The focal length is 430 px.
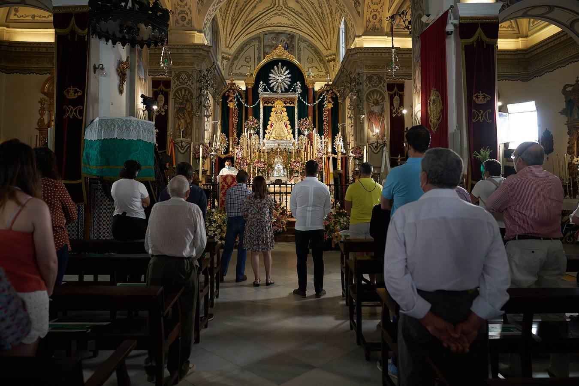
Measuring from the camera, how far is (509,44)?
15172 millimetres

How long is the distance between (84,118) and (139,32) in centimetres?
168

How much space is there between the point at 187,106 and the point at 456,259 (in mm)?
13688

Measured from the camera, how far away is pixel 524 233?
11.3 ft

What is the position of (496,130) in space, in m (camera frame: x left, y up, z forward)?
(-3.62, 1.10, 7.49)

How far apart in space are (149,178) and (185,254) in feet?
10.3

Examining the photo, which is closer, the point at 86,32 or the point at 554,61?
the point at 86,32

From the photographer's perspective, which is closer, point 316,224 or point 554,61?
point 316,224

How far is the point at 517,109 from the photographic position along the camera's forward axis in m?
10.3

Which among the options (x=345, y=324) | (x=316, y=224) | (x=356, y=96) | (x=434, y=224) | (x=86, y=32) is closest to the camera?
(x=434, y=224)

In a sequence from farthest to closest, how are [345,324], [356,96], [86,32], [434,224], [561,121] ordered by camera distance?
[356,96] > [561,121] > [86,32] > [345,324] > [434,224]

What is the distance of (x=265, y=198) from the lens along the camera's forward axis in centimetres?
647

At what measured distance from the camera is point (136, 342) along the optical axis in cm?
233

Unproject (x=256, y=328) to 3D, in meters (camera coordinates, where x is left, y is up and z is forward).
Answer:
(0.35, -1.45, 4.56)

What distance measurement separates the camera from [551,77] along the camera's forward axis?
1395 cm

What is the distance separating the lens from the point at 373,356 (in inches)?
150

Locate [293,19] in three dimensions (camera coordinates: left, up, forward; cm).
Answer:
(-19, 924, 2283)

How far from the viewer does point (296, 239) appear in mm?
6043

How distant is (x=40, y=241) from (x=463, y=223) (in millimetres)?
2032

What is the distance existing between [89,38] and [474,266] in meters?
7.19

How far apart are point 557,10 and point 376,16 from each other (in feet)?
23.1

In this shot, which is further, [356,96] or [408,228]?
[356,96]

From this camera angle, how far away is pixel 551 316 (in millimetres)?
3516
